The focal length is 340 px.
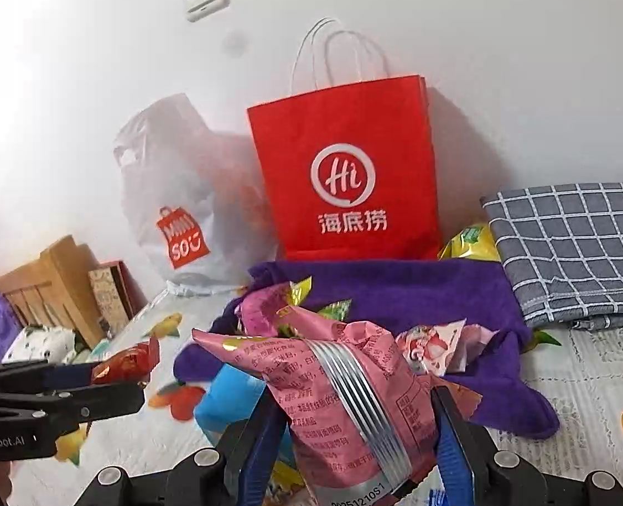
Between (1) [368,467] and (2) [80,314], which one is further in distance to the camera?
(2) [80,314]

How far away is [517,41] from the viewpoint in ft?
1.167

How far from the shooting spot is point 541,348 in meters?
0.273

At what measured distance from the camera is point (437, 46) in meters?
0.405

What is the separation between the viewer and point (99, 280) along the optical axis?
0.834 metres

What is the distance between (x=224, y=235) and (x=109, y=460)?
340 millimetres

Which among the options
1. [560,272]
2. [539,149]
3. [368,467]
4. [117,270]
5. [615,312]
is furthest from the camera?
[117,270]

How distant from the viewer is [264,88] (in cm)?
51.3

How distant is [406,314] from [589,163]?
384 mm

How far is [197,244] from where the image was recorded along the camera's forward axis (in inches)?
20.07

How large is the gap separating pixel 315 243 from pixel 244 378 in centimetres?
26.4

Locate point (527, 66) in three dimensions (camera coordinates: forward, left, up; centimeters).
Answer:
(36.8, -29.2, 28.9)

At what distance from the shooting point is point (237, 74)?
514 millimetres

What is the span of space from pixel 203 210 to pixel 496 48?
48.3cm

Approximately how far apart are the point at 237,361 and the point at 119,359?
0.109m

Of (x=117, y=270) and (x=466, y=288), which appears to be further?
(x=117, y=270)

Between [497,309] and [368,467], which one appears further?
[497,309]

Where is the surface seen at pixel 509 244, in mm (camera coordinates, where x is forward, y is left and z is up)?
(366, -239, 17)

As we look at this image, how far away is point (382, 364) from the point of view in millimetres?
88

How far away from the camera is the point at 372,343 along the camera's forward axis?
0.095 meters

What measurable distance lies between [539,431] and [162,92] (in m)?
0.755

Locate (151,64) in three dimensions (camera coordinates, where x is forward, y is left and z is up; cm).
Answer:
(54.9, 32.3, 38.2)

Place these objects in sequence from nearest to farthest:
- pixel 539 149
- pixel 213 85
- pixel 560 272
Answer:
pixel 560 272 → pixel 539 149 → pixel 213 85
